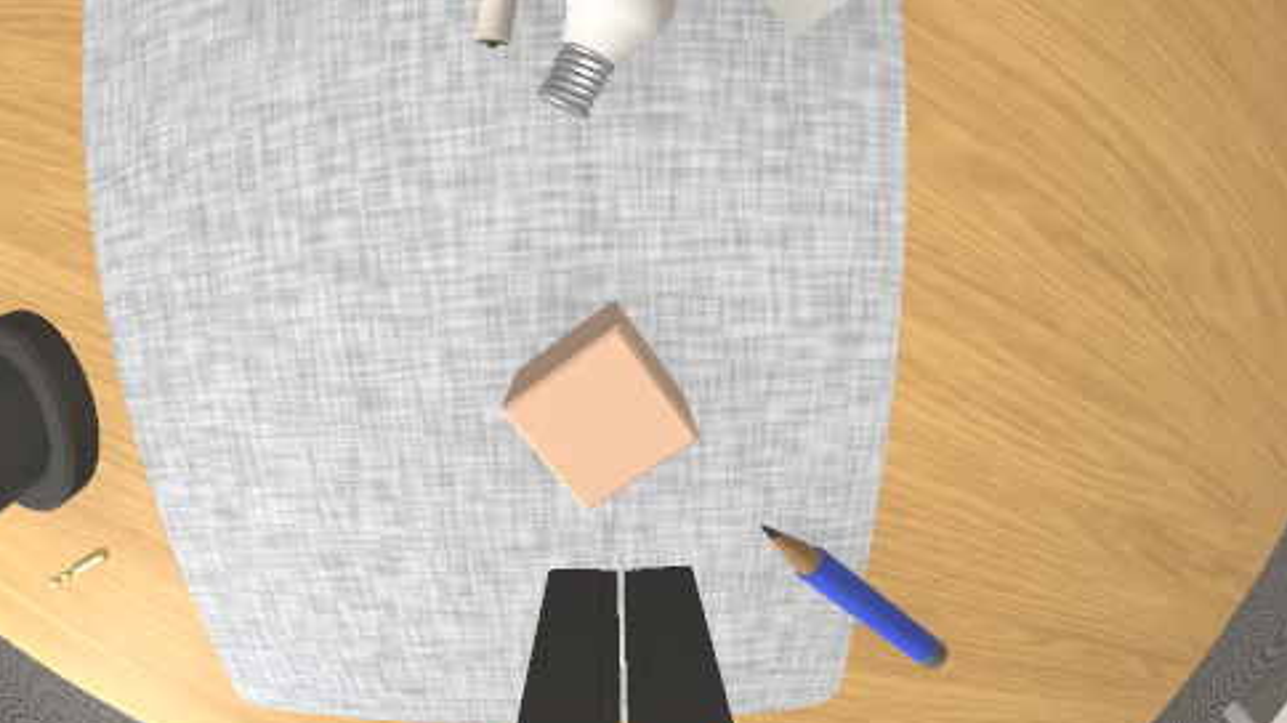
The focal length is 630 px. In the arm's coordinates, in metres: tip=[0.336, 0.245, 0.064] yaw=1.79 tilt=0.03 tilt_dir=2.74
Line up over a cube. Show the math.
Cube: at (599, 408)
Where the gripper would land: (612, 442)
Gap right in the image ≈ -0.004 m
Gap up in the image ≈ 0.010 m
Image right, in the arm's axes = (cos(yaw), sin(yaw)) = (cos(1.79), sin(1.79)) = (-0.217, 0.976)
Image up, in the arm's axes = (-sin(yaw), cos(yaw)) = (-0.976, -0.217)
Move = gap right × image right + gap up × image up = -0.004 × (-0.217, 0.976) + 0.010 × (-0.976, -0.217) = (-0.009, -0.006) m
Target = tip + move = (0.336, 0.245) + (-0.009, -0.006) = (0.327, 0.239) m
Length of the move = √((-0.009)² + (-0.006)²) = 0.011 m
Lined up already (within 0.02 m)? 0.011 < 0.02, so yes
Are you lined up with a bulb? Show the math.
Bulb: at (607, 25)
Where the gripper would land: (612, 442)
Gap right in the image ≈ 0.002 m
Gap up in the image ≈ 0.110 m
Image right, in the arm's axes = (cos(yaw), sin(yaw)) = (cos(1.79), sin(1.79)) = (-0.217, 0.976)
Image up, in the arm's axes = (-sin(yaw), cos(yaw)) = (-0.976, -0.217)
Move = gap right × image right + gap up × image up = 0.002 × (-0.217, 0.976) + 0.110 × (-0.976, -0.217) = (-0.108, -0.022) m
Target = tip + move = (0.336, 0.245) + (-0.108, -0.022) = (0.228, 0.223) m
Length of the move = √((-0.108)² + (-0.022)²) = 0.110 m
Lined up (within 0.02 m)? 0.110 ≥ 0.02, so no
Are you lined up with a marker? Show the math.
Marker: at (860, 599)
Where the gripper would land: (612, 442)
Gap right in the image ≈ 0.093 m
Gap up in the image ≈ -0.081 m
Image right, in the arm's axes = (cos(yaw), sin(yaw)) = (cos(1.79), sin(1.79)) = (-0.217, 0.976)
Image up, in the arm's axes = (-sin(yaw), cos(yaw)) = (-0.976, -0.217)
Move = gap right × image right + gap up × image up = 0.093 × (-0.217, 0.976) + (-0.081) × (-0.976, -0.217) = (0.059, 0.108) m
Target = tip + move = (0.336, 0.245) + (0.059, 0.108) = (0.395, 0.353) m
Length of the move = √(0.059² + 0.108²) = 0.123 m
Lined up (within 0.02 m)? 0.123 ≥ 0.02, so no
